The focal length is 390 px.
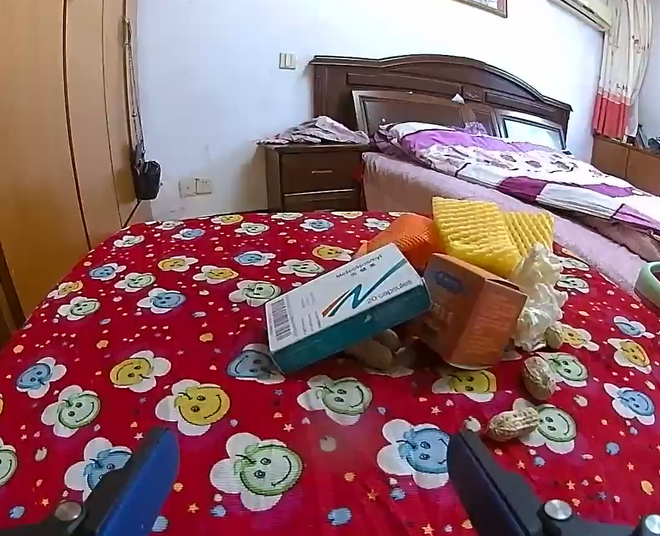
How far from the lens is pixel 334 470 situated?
14.3cm

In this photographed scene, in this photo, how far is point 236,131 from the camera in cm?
189.9

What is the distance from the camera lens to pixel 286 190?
1768 millimetres

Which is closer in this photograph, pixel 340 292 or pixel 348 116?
pixel 340 292

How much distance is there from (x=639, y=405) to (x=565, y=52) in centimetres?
337.9

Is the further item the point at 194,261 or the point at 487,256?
the point at 194,261

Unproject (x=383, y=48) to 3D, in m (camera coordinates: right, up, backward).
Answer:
(0.313, 1.291, -1.968)

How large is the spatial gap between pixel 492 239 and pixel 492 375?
10.7 cm

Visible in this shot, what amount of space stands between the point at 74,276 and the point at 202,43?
1.815 meters

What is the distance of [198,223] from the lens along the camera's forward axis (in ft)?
1.497

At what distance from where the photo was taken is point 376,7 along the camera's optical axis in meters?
1.853

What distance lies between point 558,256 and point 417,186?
1088 mm

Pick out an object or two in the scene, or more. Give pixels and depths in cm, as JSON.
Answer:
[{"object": "white-and-teal capsule box", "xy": [348, 315], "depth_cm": 19.6}, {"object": "orange carton", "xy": [476, 321], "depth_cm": 18.5}, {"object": "wooden wardrobe", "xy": [26, 103], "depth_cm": 43.8}, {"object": "nightstand", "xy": [316, 178], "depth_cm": 179.1}]

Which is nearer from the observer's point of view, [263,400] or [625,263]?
[263,400]

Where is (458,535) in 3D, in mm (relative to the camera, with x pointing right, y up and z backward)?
(50, -98, -112)

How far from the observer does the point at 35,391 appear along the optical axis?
17.2 cm

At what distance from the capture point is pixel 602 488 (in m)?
0.121

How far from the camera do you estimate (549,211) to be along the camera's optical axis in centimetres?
107.1
